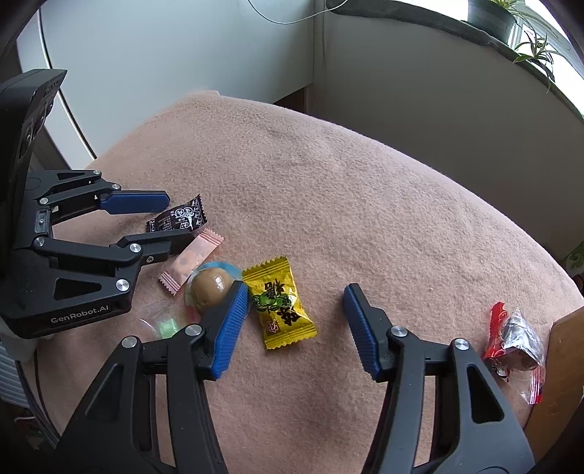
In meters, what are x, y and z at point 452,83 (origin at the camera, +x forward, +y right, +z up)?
(0.347, 0.380, 0.351)

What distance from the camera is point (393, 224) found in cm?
14.6

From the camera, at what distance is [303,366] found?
0.329 feet

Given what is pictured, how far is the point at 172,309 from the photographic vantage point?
0.373 ft

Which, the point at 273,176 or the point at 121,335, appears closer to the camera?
the point at 121,335

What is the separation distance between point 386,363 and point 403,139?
64.8cm

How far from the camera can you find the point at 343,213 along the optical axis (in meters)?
0.152

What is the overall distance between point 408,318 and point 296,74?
24.98 inches

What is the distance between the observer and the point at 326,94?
0.600m

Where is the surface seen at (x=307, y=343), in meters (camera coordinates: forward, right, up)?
(0.107, 0.008, -0.059)

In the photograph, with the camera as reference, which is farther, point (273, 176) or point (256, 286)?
point (273, 176)

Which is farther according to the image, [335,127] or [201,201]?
[335,127]

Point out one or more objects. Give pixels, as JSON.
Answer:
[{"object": "red-and-clear bagged dark snack", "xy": [515, 343]}, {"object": "brown cardboard box", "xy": [562, 365]}]

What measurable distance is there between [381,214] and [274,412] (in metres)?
0.142

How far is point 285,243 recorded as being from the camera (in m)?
0.140

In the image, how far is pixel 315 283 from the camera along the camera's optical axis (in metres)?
0.125

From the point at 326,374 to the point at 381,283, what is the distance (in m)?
0.061

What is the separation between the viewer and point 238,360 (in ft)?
0.334
